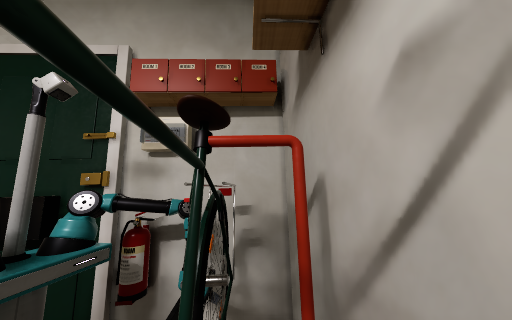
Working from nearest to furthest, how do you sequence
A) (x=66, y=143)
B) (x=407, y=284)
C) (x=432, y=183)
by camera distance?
(x=432, y=183), (x=407, y=284), (x=66, y=143)

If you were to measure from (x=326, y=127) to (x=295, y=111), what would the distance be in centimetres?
43.0

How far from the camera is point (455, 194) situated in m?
0.24

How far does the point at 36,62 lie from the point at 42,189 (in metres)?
0.95

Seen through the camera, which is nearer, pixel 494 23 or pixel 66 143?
pixel 494 23

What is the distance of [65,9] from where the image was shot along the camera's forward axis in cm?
145.4

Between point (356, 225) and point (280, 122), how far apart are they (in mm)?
1030

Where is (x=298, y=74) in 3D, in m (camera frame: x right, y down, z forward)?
(0.227, -0.457, 0.959)

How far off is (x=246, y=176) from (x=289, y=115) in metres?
0.52

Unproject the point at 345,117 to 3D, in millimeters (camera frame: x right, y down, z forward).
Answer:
(255, -121, 512)

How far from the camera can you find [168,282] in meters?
1.18

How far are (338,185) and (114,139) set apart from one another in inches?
57.08

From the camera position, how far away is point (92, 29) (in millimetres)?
1437

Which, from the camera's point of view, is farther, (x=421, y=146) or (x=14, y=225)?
(x=14, y=225)

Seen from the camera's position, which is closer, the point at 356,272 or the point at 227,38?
the point at 356,272

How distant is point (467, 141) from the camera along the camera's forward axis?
9.05 inches

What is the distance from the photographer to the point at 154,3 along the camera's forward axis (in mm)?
1499

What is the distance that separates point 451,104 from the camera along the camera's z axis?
24.7 centimetres

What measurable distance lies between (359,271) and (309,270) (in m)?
0.13

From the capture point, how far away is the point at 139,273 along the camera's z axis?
1.05 metres

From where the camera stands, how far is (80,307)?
1107 millimetres

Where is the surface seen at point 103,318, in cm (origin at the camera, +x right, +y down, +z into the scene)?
(-92.7, 96.3, 109.2)

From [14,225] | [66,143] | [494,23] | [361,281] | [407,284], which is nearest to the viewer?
[494,23]
